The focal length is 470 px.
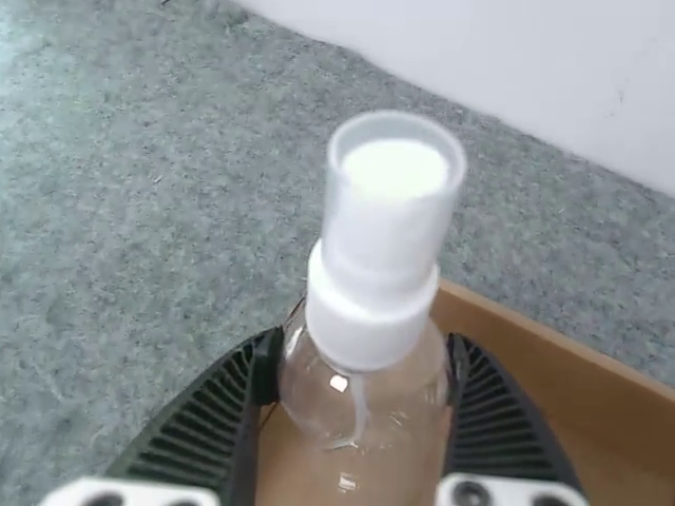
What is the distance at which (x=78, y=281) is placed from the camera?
223 millimetres

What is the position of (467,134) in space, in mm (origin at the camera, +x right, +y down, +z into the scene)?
(73, -73, 290)

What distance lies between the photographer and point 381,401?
103mm

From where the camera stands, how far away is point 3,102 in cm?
28.9

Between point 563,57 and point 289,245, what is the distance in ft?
0.576

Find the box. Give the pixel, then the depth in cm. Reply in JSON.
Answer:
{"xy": [548, 358], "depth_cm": 16.7}

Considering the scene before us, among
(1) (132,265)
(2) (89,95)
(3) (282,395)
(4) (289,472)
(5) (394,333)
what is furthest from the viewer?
(2) (89,95)

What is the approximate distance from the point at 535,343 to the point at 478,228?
98mm

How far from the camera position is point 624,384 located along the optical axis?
0.156 m

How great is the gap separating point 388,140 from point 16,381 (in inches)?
8.02

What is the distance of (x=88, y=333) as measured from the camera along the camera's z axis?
210mm

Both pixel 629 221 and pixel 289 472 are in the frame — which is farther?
pixel 629 221

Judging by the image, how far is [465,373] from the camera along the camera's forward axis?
0.107m

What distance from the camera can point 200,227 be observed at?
0.798 feet

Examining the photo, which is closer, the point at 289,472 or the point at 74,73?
the point at 289,472

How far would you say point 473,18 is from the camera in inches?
10.48

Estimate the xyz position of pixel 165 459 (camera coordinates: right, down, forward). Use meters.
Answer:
(-0.030, 0.033, 0.078)

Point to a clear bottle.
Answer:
(363, 412)

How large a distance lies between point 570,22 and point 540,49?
0.020 m
